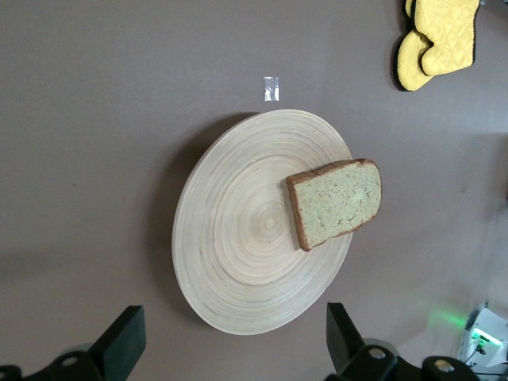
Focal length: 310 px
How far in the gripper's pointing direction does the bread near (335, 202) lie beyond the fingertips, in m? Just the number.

0.284

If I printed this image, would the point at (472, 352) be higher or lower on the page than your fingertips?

lower

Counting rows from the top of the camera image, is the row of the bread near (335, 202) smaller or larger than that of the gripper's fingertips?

smaller

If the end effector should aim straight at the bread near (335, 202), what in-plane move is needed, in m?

0.124 to the right, 0.025 up

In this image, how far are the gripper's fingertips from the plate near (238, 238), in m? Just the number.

0.238

